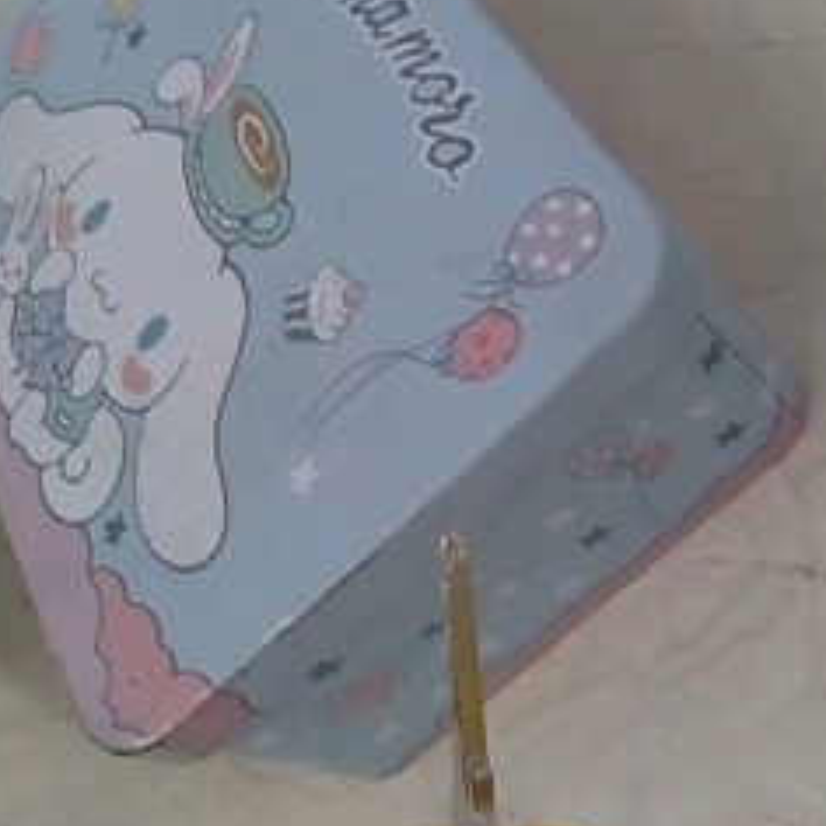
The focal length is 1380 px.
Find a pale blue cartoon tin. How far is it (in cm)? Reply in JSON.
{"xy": [295, 288], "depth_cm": 23.7}
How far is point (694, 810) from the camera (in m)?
0.25
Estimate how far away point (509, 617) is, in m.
0.26
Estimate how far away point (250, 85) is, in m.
0.26
